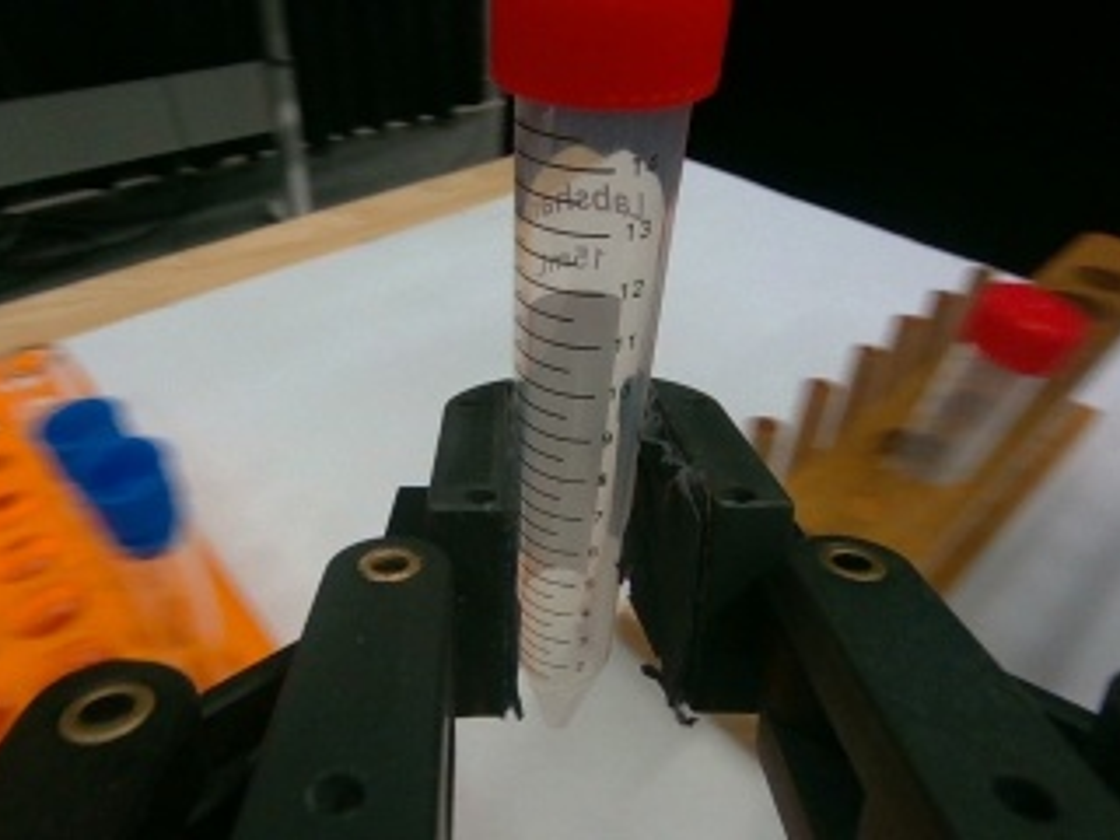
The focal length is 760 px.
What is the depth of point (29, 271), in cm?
165.7
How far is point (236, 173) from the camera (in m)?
2.117
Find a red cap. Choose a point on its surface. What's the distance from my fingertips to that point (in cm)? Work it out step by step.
Where the fingertips would meet: pixel (573, 465), depth ≈ 11.2 cm
Red cap: pixel (589, 54), depth ≈ 5.7 cm
Ahead = object depth - fingertip depth = 5.7 - 11.2 = -5.5 cm
Right of the fingertips ≈ -0.4 cm
Down from the fingertips ≈ -3.5 cm
Total distance = √(ahead² + right² + down²) = √((-5.5)² + (-0.4)² + (-3.5)²) = 6.5 cm
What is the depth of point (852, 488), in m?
0.182
